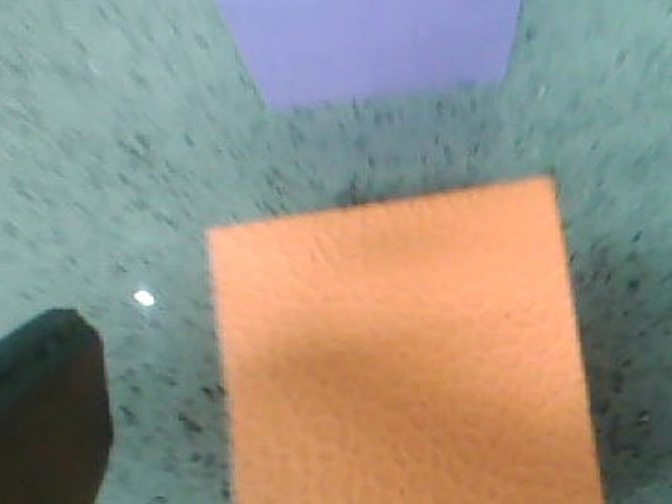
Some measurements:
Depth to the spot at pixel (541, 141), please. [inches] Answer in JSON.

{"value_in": 8.5}

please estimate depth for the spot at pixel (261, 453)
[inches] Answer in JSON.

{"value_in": 5.8}

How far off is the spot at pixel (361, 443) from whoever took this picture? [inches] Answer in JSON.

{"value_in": 5.7}

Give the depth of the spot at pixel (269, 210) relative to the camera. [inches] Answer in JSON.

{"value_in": 8.6}

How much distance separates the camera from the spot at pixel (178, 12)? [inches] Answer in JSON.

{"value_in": 9.1}

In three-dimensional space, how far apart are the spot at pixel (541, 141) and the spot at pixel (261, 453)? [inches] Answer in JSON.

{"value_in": 4.2}

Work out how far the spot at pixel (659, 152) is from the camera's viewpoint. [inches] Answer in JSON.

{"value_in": 8.3}

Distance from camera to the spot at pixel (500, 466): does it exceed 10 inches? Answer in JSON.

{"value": false}

